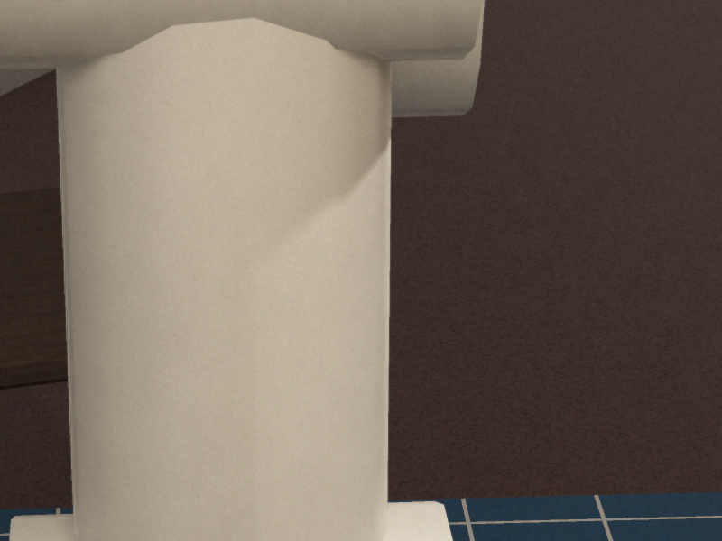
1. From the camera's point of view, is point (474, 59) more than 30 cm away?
Yes.
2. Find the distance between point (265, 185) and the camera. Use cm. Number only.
57.6
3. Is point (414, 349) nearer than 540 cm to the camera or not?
Yes.
